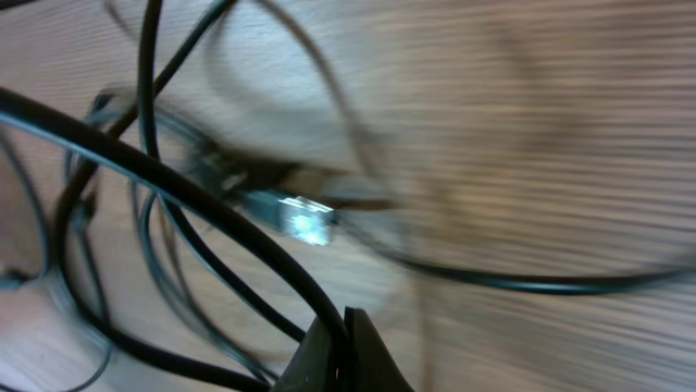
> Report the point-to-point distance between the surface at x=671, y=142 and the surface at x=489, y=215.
0.041 m
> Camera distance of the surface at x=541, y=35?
0.079 m
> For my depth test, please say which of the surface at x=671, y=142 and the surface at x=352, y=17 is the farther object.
the surface at x=352, y=17
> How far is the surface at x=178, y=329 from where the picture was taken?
0.199 m
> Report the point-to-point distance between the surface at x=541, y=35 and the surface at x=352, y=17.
0.047 m
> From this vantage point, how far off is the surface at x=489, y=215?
0.099 m
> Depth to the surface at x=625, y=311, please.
0.091 m
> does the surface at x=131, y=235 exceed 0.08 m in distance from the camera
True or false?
true
